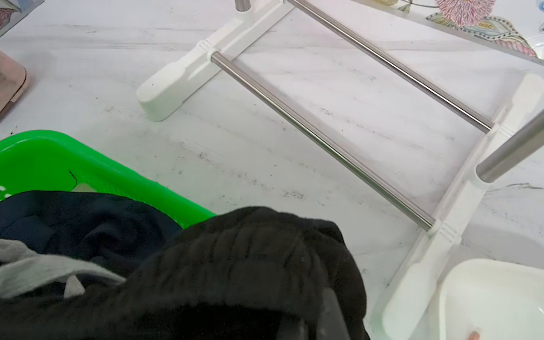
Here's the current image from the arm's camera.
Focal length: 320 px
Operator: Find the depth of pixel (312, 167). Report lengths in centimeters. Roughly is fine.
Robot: about 42 cm
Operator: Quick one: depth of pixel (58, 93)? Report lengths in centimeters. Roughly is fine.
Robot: about 50 cm
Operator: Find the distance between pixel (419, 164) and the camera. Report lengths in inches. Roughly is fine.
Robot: about 16 in
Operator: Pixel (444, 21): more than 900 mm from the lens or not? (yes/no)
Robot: no
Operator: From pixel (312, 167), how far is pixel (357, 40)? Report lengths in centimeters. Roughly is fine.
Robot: about 21 cm
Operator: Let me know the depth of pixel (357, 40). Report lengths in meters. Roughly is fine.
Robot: about 0.47 m
